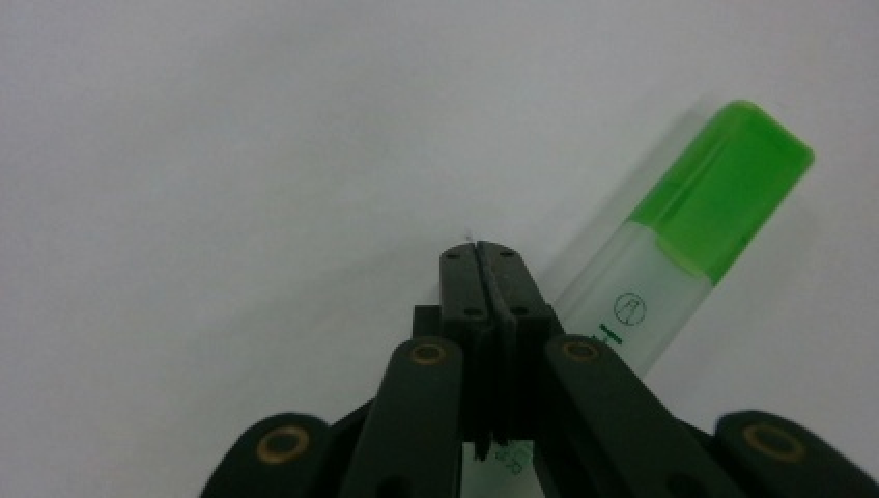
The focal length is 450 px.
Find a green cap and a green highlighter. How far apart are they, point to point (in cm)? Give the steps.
Green cap: pixel (705, 208), depth ≈ 10.3 cm
Green highlighter: pixel (631, 301), depth ≈ 11.1 cm
Difference across the image ≈ 2.7 cm
Depth difference = 11.1 - 10.3 = 0.8 cm
Total distance = √(difference across the image² + depth difference²) = √(2.7² + 0.8²) = 2.8 cm
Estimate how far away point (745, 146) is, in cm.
10.4
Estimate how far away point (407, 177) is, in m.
0.12
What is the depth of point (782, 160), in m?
0.10
